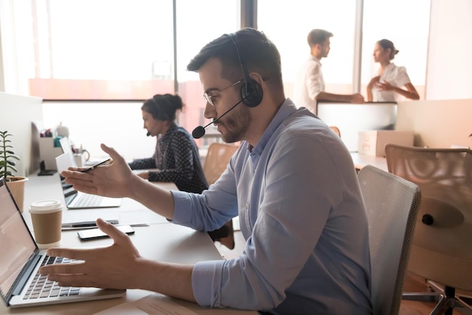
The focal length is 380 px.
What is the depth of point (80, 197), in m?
1.593
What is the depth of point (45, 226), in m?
1.006
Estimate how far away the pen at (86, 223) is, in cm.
121.6
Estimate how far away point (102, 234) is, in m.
1.117
